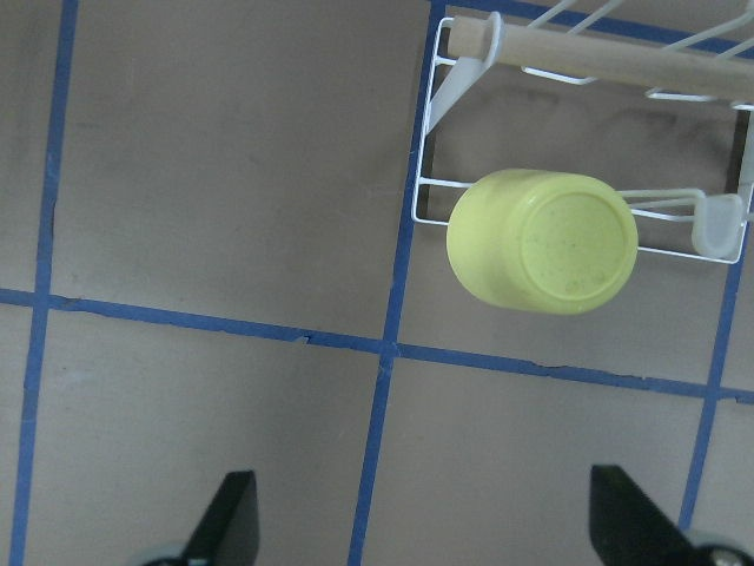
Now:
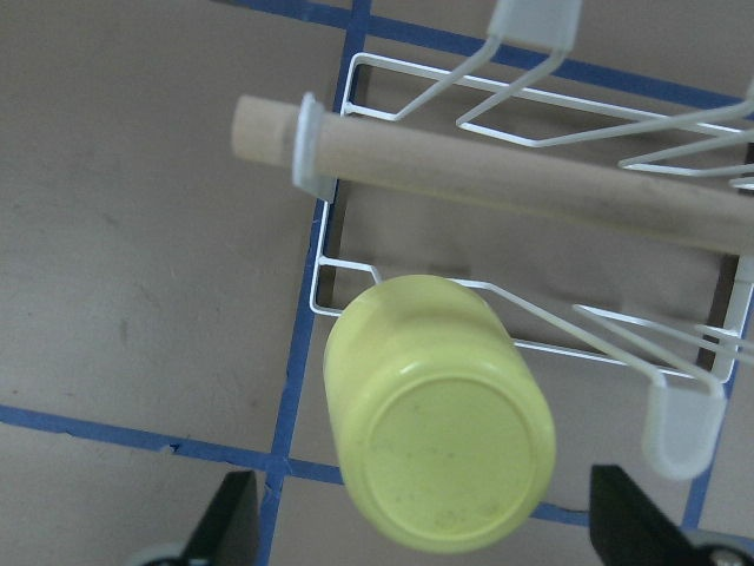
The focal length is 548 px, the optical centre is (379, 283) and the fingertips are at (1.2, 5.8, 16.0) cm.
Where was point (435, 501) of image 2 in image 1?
[565, 275]
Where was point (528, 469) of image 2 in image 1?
[623, 251]
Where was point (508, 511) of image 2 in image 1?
[610, 280]
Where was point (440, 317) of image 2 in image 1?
[553, 170]
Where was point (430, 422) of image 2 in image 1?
[561, 223]
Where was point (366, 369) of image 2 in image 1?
[513, 201]
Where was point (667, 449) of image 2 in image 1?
[708, 238]
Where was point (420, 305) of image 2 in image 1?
[533, 171]
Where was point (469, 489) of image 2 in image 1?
[586, 267]
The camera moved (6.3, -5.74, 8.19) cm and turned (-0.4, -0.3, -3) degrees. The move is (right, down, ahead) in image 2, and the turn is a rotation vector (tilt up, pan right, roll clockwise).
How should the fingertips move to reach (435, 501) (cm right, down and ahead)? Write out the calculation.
Same point in image 1: (565, 275)
Lens distortion: small
Without the rotation = (565, 275) rotated by (0.4, 0.3, 3) degrees = (568, 281)
Parallax in y = 281 - 501 = -220 px
Pixels from centre = 281 - 283 = -2 px
Depth = (focal length * move down - pixels from centre * move ahead) / parallax = (548 * (-5.74) - (-2) * 8.19) / (-220) = (-3145.52 - (-16.38)) / (-220) = -3129.14 / (-220) = 14.2 cm
Right of the camera = (x - centre x) * depth / focal length = (435 - 379) * 14.2 / 548 = 1.5 cm
Down from the camera = (y - centre y) * depth / focal length = (501 - 283) * 14.2 / 548 = 5.6 cm
Offset = (right, down, depth) - fingertips = (1.5, 5.6, 14.2) - (1.2, 5.8, 16.0) = (0.3, -0.2, -1.8) cm
Is that point where the fingertips would close? yes
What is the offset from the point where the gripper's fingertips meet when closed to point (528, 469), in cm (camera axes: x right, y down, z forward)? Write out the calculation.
Same point in image 1: (623, 251)
Lens distortion: small
Without the rotation = (623, 251) rotated by (0.4, 0.3, 3) degrees = (628, 260)
Parallax in y = 260 - 469 = -209 px
Pixels from centre = 260 - 283 = -23 px
Depth = (focal length * move down - pixels from centre * move ahead) / parallax = (548 * (-5.74) - (-23) * 8.19) / (-209) = (-3145.52 - (-188.37)) / (-209) = -2957.15 / (-209) = 14.1 cm
Right of the camera = (x - centre x) * depth / focal length = (528 - 379) * 14.1 / 548 = 3.8 cm
Down from the camera = (y - centre y) * depth / focal length = (469 - 283) * 14.1 / 548 = 4.8 cm
Offset = (right, down, depth) - fingertips = (3.8, 4.8, 14.1) - (1.2, 5.8, 16.0) = (2.6, -1.0, -1.9) cm
Is that point where the fingertips would close? maybe
